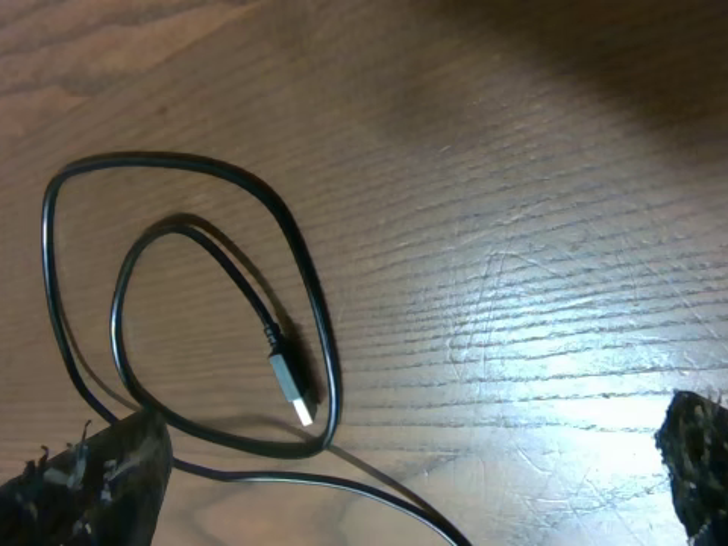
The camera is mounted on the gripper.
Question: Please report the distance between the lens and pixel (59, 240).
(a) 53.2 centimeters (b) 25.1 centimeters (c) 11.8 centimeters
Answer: (b)

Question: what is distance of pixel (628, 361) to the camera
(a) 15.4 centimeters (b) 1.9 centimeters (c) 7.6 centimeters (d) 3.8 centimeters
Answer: (a)

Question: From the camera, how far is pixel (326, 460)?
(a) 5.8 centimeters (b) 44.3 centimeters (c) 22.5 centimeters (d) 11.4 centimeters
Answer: (c)

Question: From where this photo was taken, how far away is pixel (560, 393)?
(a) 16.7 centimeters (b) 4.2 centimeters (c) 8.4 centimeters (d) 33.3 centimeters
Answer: (a)

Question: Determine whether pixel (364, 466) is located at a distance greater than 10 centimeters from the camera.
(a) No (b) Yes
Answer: (b)

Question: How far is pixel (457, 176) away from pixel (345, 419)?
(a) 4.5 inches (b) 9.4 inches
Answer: (a)

